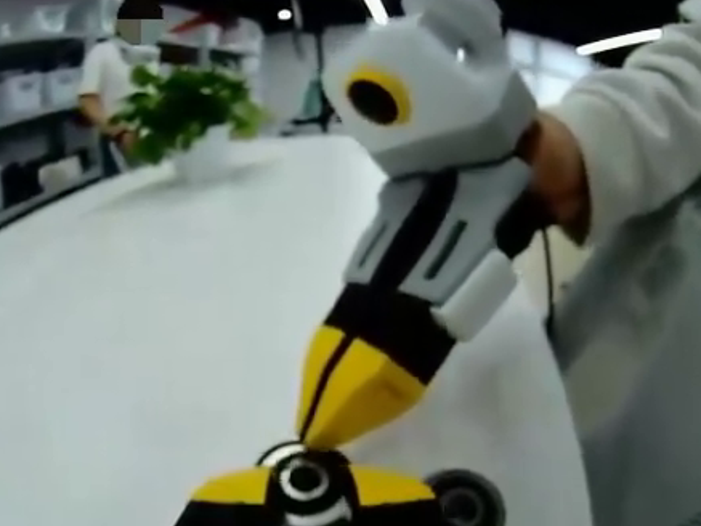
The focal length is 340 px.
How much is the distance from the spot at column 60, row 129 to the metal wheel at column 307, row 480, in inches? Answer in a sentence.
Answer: Taking depth into account, the spot at column 60, row 129 and the metal wheel at column 307, row 480 are 120.6 in apart.
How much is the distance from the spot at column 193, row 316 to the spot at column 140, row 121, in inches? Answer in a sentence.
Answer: Taking depth into account, the spot at column 193, row 316 and the spot at column 140, row 121 are 23.2 in apart.
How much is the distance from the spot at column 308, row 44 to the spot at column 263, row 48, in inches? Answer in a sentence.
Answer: Taking depth into account, the spot at column 308, row 44 and the spot at column 263, row 48 are 29.0 in apart.
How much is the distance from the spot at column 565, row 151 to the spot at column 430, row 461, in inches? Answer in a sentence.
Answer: Taking depth into account, the spot at column 565, row 151 and the spot at column 430, row 461 are 6.4 in apart.
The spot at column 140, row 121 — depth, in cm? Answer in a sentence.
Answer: The spot at column 140, row 121 appears at a camera distance of 58.7 cm.
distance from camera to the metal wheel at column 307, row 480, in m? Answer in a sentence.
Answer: Measured from the camera, the metal wheel at column 307, row 480 is 0.111 m away.
